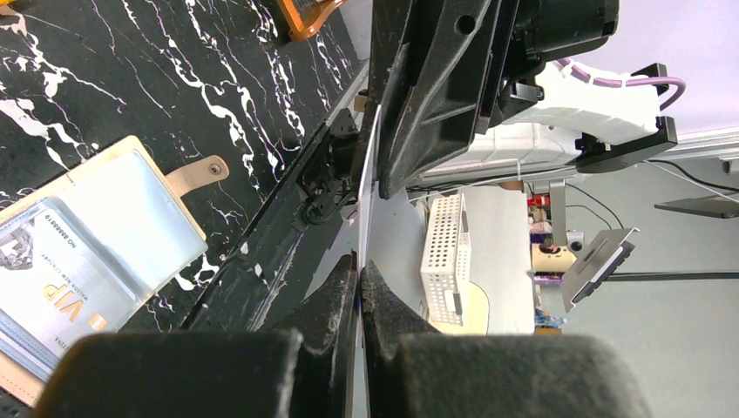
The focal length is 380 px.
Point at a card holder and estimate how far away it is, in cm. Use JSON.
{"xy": [148, 218], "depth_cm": 28.7}
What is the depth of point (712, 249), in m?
2.806
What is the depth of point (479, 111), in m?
0.205
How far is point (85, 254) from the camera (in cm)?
24.1
